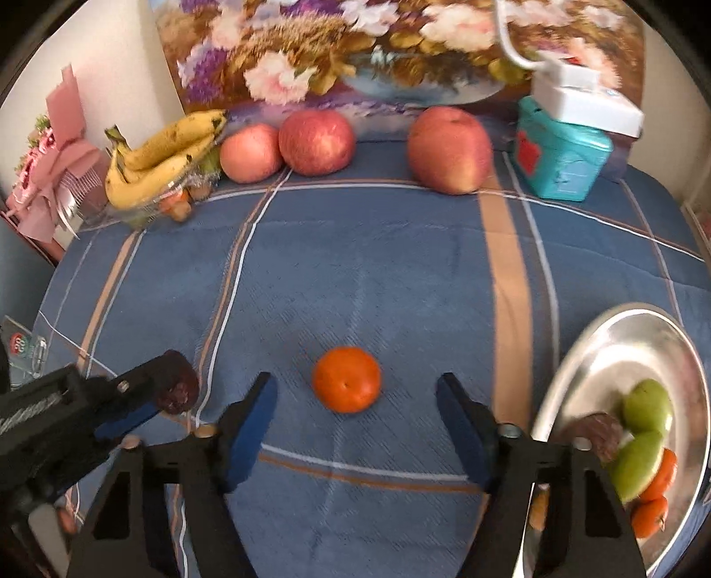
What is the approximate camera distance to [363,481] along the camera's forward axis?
130 millimetres

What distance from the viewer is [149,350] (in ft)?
0.63

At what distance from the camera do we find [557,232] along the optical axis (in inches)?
6.94

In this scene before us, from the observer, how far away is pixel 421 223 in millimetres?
198

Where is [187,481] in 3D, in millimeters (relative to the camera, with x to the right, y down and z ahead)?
(-44, 46, 50)

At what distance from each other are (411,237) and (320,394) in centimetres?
12.7

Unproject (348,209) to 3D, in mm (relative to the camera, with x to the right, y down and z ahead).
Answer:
(-5, -80, 217)

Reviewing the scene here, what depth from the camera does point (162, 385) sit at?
118 millimetres

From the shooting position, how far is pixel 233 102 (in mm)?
239

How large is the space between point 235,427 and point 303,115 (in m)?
0.26

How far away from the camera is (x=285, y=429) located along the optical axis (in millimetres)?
150

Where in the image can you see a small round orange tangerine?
(347, 384)

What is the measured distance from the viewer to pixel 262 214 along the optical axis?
0.23 m

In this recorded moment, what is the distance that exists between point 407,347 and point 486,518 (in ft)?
0.39

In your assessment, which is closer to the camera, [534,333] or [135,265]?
[534,333]

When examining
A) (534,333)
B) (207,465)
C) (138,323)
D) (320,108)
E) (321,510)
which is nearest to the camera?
(207,465)

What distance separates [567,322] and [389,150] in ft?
0.77

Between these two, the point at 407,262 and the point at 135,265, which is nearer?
the point at 407,262
